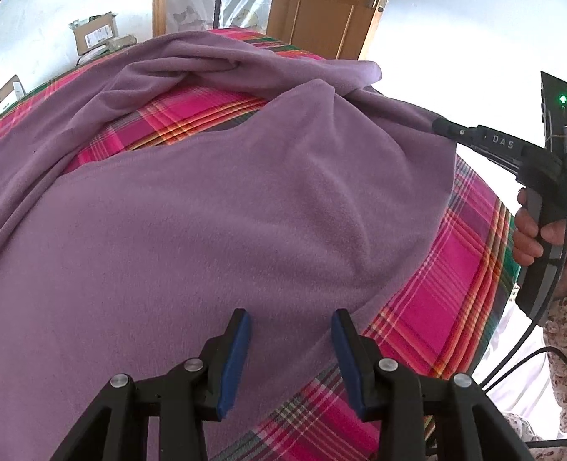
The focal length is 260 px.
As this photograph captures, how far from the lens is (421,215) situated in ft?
0.586

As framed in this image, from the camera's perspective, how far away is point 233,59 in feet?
0.724

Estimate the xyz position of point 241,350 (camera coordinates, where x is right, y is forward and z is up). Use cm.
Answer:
(-1.7, 9.4, -4.8)

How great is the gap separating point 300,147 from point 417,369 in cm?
17.3

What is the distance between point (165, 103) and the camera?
241 millimetres

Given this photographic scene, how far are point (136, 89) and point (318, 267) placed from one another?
0.260 m

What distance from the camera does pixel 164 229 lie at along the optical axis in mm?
138

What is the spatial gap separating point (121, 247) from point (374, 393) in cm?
14.7

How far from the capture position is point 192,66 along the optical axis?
0.230 metres

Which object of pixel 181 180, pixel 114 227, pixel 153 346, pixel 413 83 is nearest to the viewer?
pixel 153 346

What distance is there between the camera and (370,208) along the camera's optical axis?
0.562 feet

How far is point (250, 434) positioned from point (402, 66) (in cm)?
146.0

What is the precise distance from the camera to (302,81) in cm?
22.4

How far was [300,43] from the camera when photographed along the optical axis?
1.204m

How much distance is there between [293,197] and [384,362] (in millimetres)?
116

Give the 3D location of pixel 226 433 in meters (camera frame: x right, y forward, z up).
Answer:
(-0.029, 0.095, -0.099)

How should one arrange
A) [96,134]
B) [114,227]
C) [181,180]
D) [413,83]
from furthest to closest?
[413,83]
[96,134]
[181,180]
[114,227]

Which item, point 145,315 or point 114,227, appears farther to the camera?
point 114,227

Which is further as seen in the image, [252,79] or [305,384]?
[252,79]

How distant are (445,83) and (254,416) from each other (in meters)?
1.318

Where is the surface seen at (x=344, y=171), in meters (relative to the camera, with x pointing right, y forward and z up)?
(0.045, 0.183, 0.044)

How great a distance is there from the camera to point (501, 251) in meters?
0.200

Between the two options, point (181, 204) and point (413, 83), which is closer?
point (181, 204)
